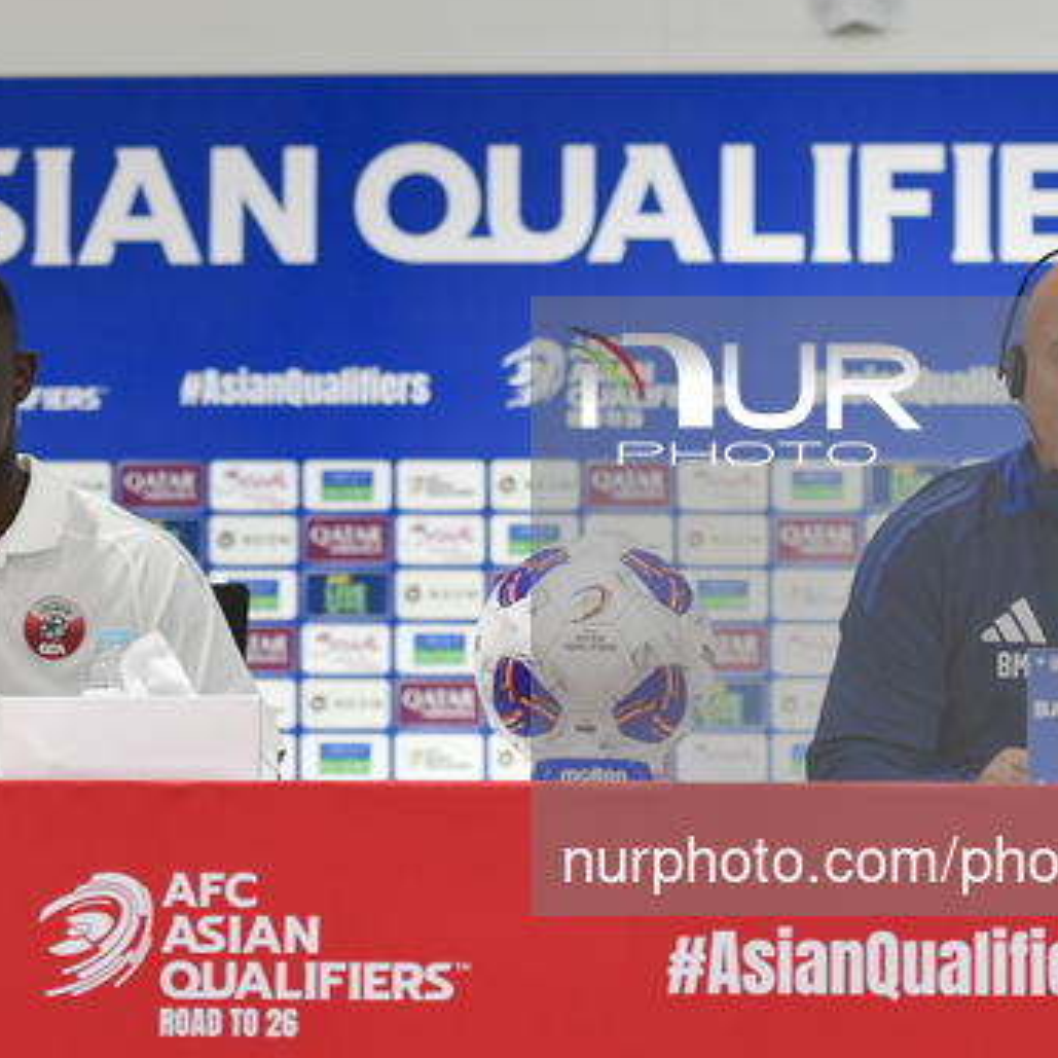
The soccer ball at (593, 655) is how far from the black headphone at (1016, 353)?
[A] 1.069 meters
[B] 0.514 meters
[B] 0.514 meters
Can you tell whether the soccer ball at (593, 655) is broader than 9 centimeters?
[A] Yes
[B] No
[A] Yes
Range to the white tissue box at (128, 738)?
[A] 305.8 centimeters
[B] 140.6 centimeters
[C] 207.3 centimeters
[C] 207.3 centimeters
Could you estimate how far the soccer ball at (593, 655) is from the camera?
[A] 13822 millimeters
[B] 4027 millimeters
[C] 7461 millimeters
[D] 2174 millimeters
[D] 2174 millimeters
